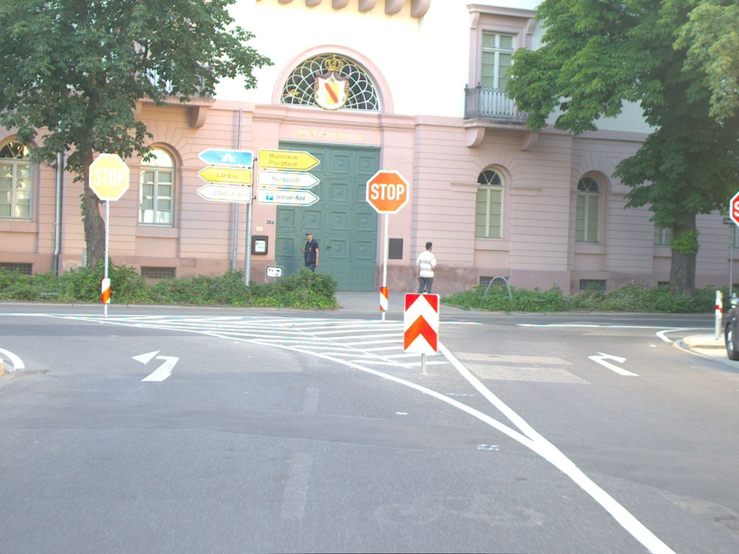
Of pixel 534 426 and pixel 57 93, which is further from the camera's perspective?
pixel 57 93

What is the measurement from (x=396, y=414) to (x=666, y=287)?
33161 millimetres

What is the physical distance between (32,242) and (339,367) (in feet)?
85.3

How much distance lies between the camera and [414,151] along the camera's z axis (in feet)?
162

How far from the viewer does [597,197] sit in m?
52.8

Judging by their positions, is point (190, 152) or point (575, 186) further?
point (575, 186)

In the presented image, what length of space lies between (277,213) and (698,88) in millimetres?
12923

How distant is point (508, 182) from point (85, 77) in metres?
16.6

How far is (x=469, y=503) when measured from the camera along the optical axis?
32.8 ft

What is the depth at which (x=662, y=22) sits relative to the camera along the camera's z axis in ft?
139

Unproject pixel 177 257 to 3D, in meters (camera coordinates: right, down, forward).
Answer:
(-5.59, -0.55, 45.98)

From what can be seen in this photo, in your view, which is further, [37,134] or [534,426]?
[37,134]

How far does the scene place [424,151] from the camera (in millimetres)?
49538

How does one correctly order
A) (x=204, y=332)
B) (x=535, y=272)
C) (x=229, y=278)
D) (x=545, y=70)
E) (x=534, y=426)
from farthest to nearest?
1. (x=535, y=272)
2. (x=545, y=70)
3. (x=229, y=278)
4. (x=204, y=332)
5. (x=534, y=426)

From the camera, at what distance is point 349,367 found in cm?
2083

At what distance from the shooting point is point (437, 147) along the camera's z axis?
1942 inches

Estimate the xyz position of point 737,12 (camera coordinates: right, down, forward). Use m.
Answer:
(8.32, -5.94, 35.64)

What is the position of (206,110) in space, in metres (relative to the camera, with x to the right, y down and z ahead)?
(-4.76, -4.83, 46.28)

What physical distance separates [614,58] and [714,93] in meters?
2.89

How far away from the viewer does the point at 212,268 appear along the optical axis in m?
46.4

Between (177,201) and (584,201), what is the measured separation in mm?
13857

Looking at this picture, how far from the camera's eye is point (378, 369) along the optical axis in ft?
68.3

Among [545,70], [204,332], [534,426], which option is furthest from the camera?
[545,70]
